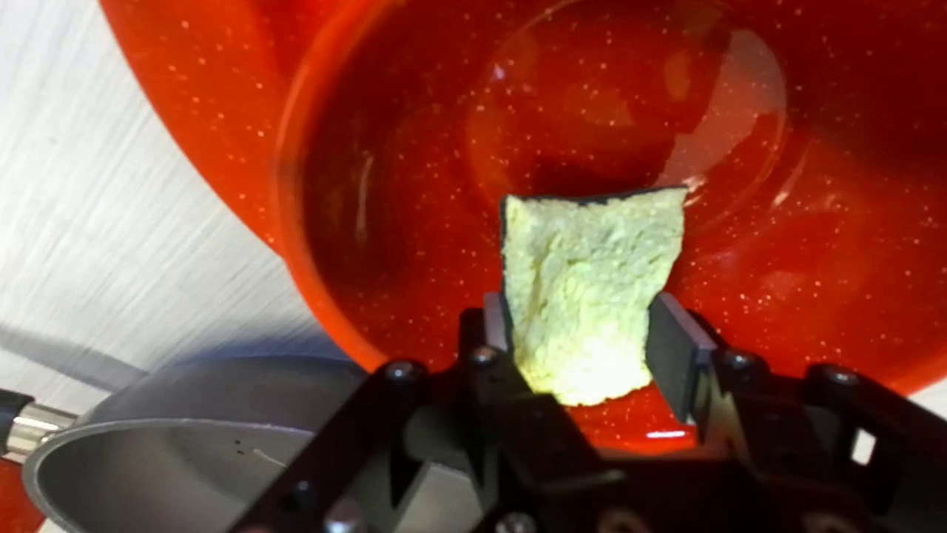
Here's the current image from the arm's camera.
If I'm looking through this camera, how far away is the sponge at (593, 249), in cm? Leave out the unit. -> 15.3
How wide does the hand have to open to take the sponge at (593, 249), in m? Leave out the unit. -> 0.045
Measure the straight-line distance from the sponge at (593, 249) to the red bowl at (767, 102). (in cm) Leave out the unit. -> 6.4
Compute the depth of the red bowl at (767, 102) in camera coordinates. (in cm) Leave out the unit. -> 15.2
